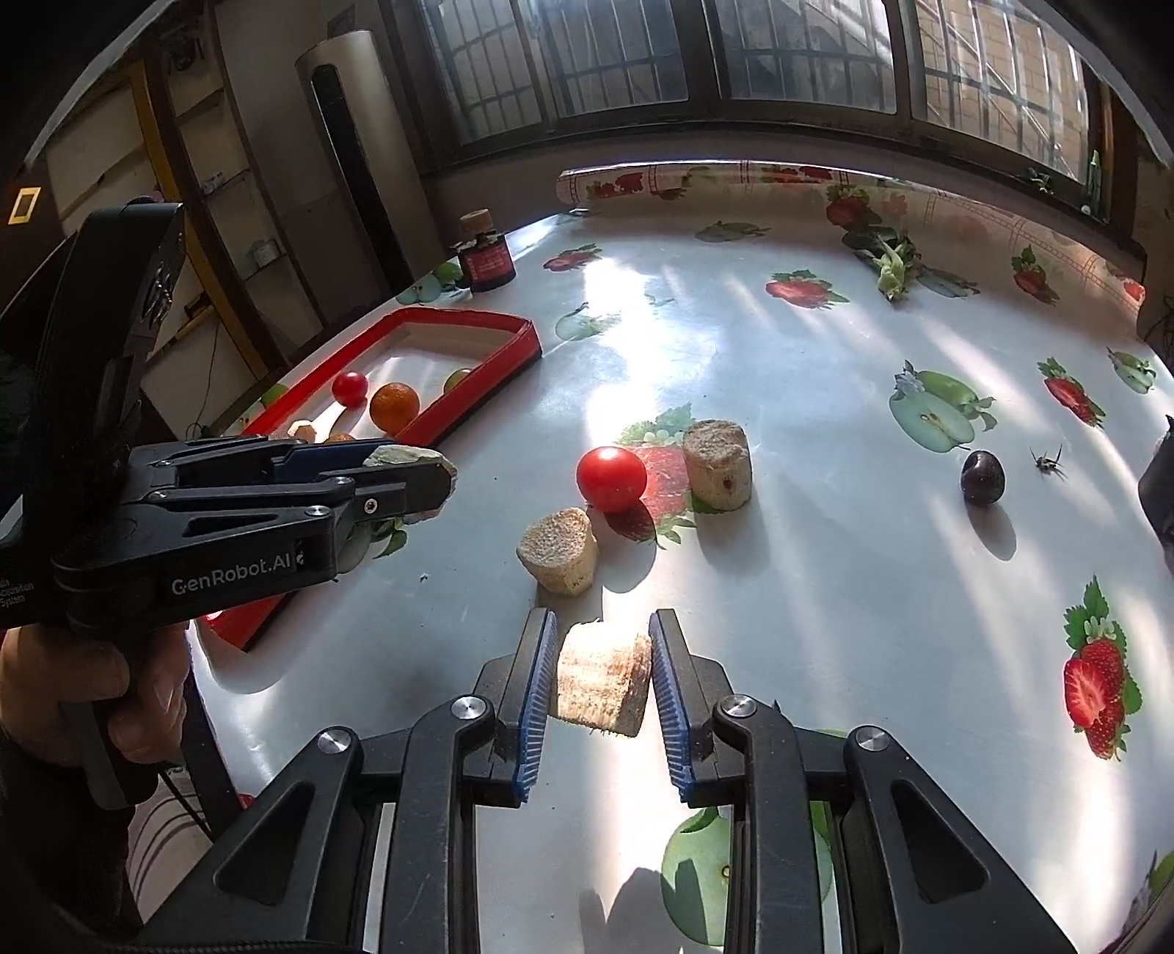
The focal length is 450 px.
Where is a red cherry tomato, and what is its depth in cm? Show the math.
Location: (609, 475)
Opposite edges: (577, 479), (646, 479)
Size in the image = 646 - 577 = 69 px
True size ≈ 3.2 cm
Depth = focal length · true size / size in the image = 450 · 3.2 / 69 = 20.9 cm
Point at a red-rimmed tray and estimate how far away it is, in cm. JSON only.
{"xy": [422, 343], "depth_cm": 39.3}
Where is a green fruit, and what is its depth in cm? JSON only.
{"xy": [695, 869], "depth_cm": 11.3}
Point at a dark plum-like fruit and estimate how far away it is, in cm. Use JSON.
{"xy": [984, 481], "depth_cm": 16.4}
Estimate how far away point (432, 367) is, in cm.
35.4
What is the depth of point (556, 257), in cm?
49.4
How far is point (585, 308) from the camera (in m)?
0.374
